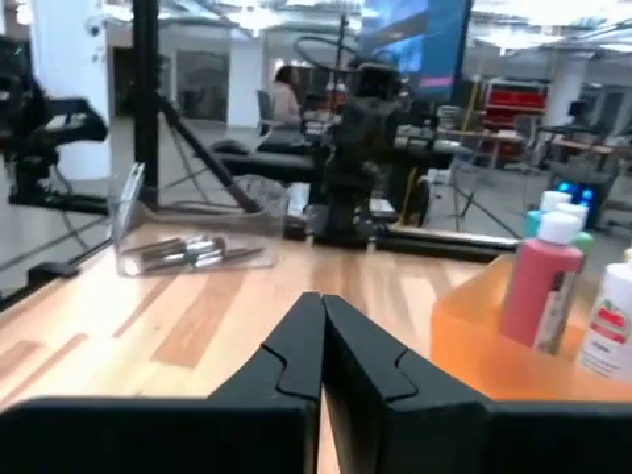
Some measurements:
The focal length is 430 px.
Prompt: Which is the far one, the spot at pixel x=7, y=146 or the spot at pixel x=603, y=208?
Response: The spot at pixel x=603, y=208

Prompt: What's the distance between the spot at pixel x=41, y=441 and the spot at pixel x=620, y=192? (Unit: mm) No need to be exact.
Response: 5481mm

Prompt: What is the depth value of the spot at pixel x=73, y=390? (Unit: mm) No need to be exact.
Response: 339mm

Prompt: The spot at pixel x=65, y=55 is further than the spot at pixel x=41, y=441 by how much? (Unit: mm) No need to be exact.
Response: 3348mm

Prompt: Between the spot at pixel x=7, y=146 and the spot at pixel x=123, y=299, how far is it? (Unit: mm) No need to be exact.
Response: 473mm

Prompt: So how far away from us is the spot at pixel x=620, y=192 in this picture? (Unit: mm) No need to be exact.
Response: 4546mm

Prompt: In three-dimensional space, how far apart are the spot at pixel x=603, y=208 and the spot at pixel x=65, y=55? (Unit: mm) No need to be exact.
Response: 5209mm

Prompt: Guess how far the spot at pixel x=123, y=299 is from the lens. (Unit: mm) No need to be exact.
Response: 494mm

